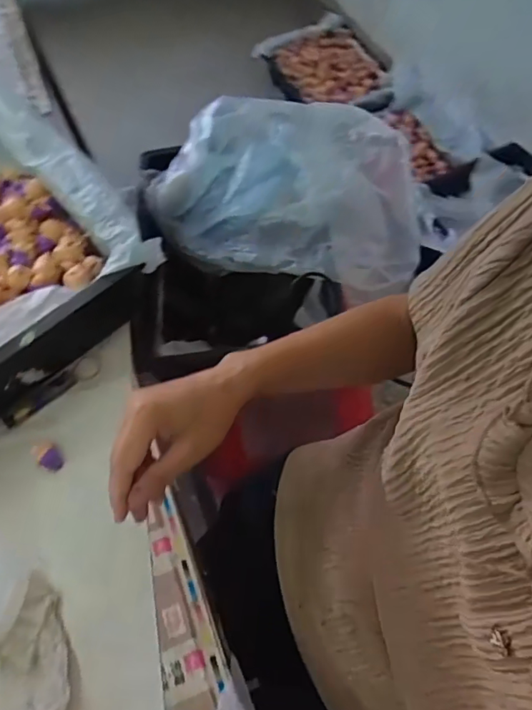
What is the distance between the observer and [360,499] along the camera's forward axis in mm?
462

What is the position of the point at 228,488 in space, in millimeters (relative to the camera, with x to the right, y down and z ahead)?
(-42, 149, 583)

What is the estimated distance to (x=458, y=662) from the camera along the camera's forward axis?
0.35 m

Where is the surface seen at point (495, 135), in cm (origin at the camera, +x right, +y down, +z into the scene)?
(54.1, -51.6, 123.2)

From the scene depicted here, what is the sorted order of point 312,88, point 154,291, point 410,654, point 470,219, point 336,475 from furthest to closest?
point 312,88 → point 470,219 → point 154,291 → point 336,475 → point 410,654

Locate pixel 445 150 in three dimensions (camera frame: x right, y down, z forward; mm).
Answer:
(490, -557, 1426)

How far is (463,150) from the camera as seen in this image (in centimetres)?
134.4

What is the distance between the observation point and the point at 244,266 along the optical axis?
0.77 meters

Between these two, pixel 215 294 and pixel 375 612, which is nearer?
pixel 375 612

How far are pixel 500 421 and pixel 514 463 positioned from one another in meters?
0.02

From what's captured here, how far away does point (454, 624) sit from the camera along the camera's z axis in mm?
356

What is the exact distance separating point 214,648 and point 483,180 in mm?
1144

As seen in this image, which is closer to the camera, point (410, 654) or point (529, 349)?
point (529, 349)

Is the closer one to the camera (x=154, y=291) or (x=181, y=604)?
(x=181, y=604)

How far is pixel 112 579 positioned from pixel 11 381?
219 millimetres

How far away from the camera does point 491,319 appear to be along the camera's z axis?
28.5 centimetres

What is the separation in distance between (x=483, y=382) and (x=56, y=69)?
2206mm

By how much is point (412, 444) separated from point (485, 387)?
2.77 inches

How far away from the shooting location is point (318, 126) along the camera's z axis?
79.2cm

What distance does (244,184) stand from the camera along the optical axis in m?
0.79

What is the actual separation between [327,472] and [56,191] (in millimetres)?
421

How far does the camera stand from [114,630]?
1.451ft

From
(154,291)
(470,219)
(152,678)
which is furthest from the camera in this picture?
(470,219)
